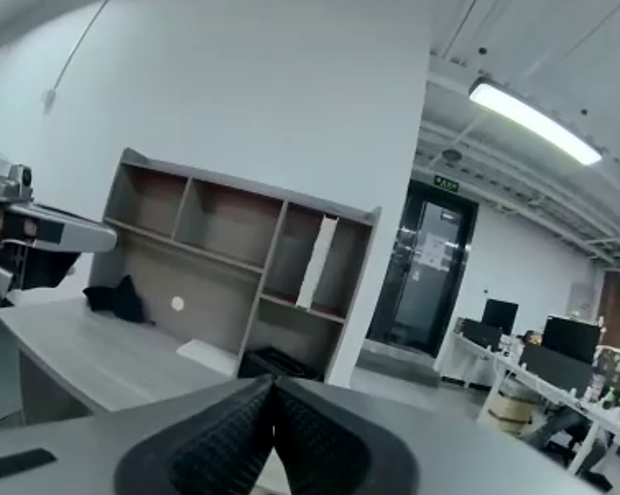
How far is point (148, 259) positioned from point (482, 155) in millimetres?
3201

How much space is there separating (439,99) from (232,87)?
2.056 m

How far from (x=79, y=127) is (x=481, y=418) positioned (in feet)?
14.216

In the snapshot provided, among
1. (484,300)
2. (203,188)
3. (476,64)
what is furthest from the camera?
(484,300)

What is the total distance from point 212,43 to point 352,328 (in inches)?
50.66

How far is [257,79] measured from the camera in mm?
849

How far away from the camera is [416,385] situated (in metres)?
3.049

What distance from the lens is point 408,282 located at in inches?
140.17

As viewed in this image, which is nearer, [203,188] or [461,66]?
[203,188]

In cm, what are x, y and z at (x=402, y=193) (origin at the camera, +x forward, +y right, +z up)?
(82.3, 31.3, 18.3)

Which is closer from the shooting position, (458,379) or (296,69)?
(296,69)

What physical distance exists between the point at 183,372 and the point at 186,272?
354mm

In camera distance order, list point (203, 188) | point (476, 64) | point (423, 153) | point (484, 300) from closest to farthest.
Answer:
point (203, 188) < point (476, 64) < point (423, 153) < point (484, 300)

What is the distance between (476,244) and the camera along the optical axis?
11.603 feet

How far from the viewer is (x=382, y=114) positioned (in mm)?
840

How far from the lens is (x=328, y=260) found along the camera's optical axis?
0.770 meters

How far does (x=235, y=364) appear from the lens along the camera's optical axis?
738mm

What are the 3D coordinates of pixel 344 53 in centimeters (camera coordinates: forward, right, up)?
(85.6, 15.5, 76.9)

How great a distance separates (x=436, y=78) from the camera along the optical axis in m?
1.619

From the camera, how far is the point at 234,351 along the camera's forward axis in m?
0.798

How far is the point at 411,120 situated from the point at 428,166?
2.567m

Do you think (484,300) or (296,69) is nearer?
(296,69)

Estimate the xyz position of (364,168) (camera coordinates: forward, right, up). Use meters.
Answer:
(0.828, 0.186, 0.267)
